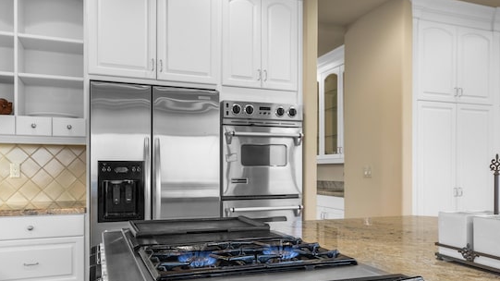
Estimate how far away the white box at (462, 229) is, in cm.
86.9
